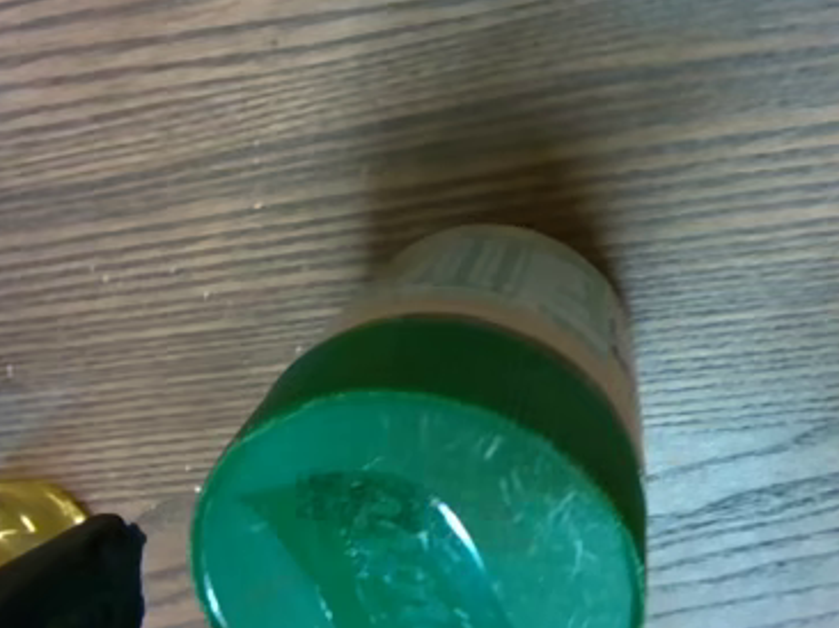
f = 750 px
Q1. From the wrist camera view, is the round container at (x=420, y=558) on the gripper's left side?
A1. Yes.

